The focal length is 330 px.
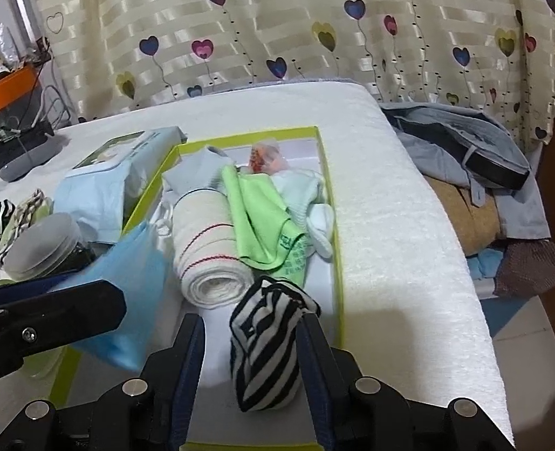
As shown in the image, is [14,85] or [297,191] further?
[14,85]

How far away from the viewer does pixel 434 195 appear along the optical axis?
265 millimetres

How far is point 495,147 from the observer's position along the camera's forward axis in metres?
0.551

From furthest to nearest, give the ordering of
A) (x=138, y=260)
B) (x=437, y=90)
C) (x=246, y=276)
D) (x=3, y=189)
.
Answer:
(x=437, y=90) → (x=3, y=189) → (x=246, y=276) → (x=138, y=260)

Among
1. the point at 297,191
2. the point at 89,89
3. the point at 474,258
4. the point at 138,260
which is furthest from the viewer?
the point at 89,89

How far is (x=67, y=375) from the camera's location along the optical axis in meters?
0.149

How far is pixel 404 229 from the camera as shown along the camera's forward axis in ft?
0.780

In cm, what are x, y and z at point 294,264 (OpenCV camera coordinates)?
(1.0, 2.3, 19.6)

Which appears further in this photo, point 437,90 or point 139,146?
point 437,90

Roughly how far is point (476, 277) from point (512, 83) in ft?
1.743

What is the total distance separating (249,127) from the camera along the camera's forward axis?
0.424 meters

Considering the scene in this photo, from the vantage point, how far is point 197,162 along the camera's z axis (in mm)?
258

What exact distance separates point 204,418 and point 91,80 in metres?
0.769

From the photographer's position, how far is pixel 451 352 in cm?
15.9

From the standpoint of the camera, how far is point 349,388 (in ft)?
0.257

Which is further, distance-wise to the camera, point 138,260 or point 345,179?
point 345,179

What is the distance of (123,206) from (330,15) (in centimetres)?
63.3

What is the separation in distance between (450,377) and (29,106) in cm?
111.5

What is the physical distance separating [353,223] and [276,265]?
0.087 meters

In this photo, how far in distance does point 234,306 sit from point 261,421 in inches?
2.95

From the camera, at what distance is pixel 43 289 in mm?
130

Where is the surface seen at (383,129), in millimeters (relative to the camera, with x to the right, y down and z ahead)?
(129, -115, 376)

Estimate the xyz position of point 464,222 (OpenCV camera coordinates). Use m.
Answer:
(0.333, -0.008, 0.525)
